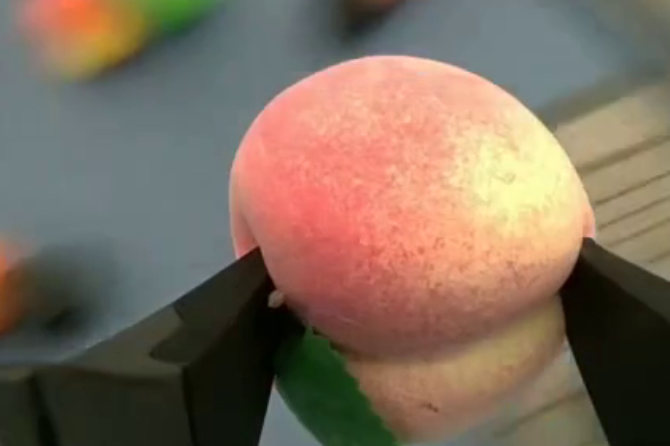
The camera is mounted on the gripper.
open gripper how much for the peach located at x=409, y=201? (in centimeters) Around 6.0 cm, I'd say.
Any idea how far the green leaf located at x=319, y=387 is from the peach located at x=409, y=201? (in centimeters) Best guess: 3.8 cm.
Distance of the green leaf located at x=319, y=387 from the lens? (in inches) 3.6 in, roughly.
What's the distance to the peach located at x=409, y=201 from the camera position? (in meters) Depth: 0.083 m.
